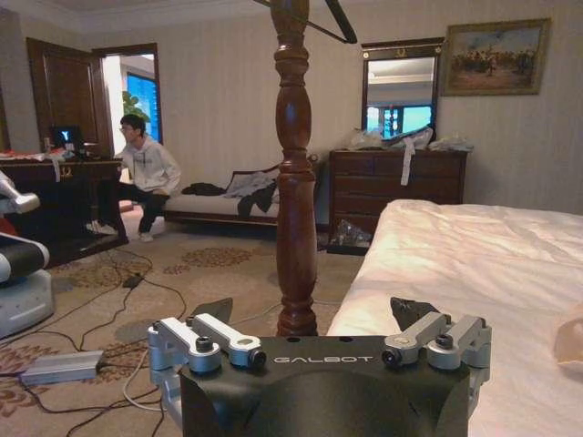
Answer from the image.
Prompt: Answer this for the image: the spot at column 127, row 380 closer to the camera than the spot at column 30, row 37? Format: JSON
Response: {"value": true}

Prompt: Answer this for the image: the spot at column 112, row 113 closer to the camera than the spot at column 367, row 218? Format: JSON
Response: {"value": false}

Prompt: Answer this for the image: the spot at column 248, row 15 closer to the camera than the spot at column 50, row 162? Format: JSON
Response: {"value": false}

Prompt: Are the camera and the spot at column 29, row 270 separated by more than 3 m? Format: JSON
Response: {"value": false}

